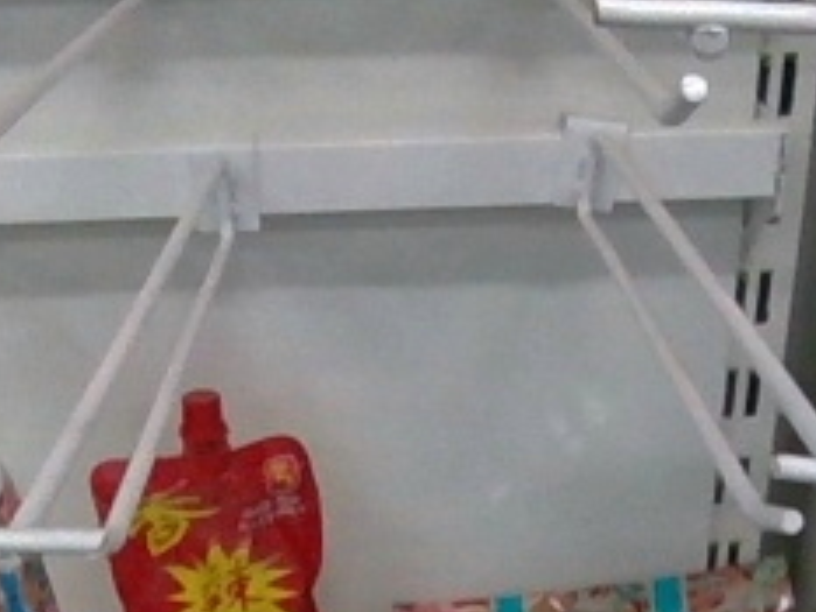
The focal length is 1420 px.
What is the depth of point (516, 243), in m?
0.617
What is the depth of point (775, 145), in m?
0.575
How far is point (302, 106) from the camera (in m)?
0.571
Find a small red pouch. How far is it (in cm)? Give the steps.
Pixel: (218, 564)
Edges: (113, 572), (319, 560)
Apparent size = sqrt((319 - 113)^2 + (572 - 560)^2) = 206 px
Physical size ≈ 9.3 cm
Depth = focal length * physical size / apparent size = 1420 * 9.3 / 206 = 64.1 cm
